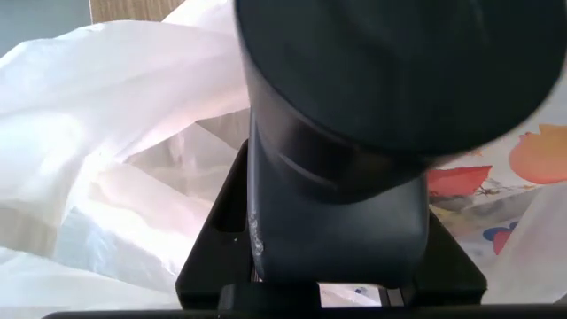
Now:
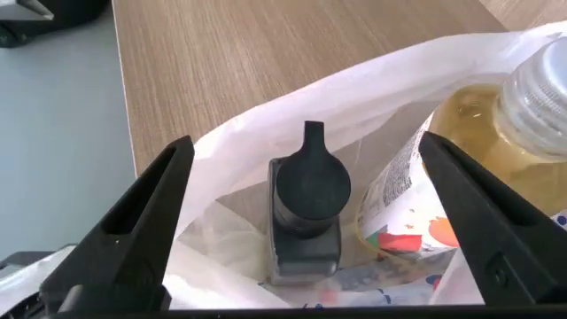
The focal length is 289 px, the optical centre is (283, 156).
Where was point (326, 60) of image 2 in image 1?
out of view
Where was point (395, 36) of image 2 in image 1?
out of view
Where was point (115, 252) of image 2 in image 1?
on the gripper
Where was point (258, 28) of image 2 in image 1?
out of view
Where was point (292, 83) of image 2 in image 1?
out of view
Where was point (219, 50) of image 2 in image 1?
out of view
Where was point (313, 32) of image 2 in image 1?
out of view
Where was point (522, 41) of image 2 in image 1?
out of view
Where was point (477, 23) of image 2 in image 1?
out of view
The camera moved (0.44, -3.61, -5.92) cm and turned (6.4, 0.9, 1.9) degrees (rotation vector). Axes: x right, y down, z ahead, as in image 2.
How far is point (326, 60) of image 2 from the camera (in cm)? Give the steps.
Same point in image 1: out of view, so can't triangulate
Estimated depth ≈ 33.9 cm
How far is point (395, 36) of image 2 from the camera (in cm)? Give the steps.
Same point in image 1: out of view, so can't triangulate
Estimated depth ≈ 36.5 cm
